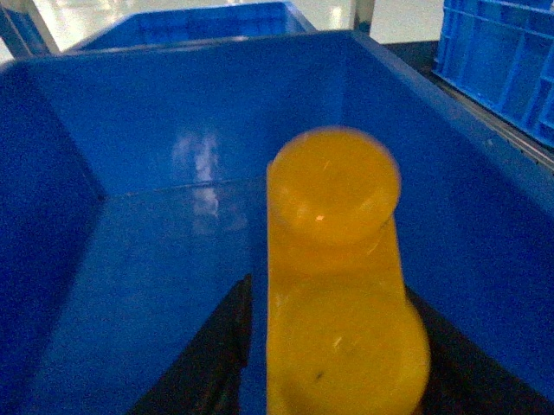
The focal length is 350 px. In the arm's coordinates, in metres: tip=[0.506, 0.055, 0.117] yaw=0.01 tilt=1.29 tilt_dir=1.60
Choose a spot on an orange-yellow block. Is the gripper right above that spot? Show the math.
Orange-yellow block: at (333, 285)
Where the gripper would land: (314, 293)
Offset right in the picture ≈ 0.003 m
Offset up in the picture ≈ -0.013 m, after correcting for the viewing angle (in raw pixels, the point is above the landing spot)
Picture right, in the arm's axes = (cos(yaw), sin(yaw)) = (cos(0.01), sin(0.01)) = (1.000, 0.010)
Picture up, in the arm's axes = (-sin(yaw), cos(yaw)) = (-0.010, 1.000)
Move = offset right × picture right + offset up × picture up = 0.003 × (1.000, 0.010) + (-0.013) × (-0.010, 1.000) = (0.003, -0.013) m
Target = tip + move = (0.506, 0.055) + (0.003, -0.013) = (0.509, 0.042) m
Length of the move = √(0.003² + (-0.013)²) = 0.013 m
Lined up (within 0.02 m)? 0.013 < 0.02, so yes
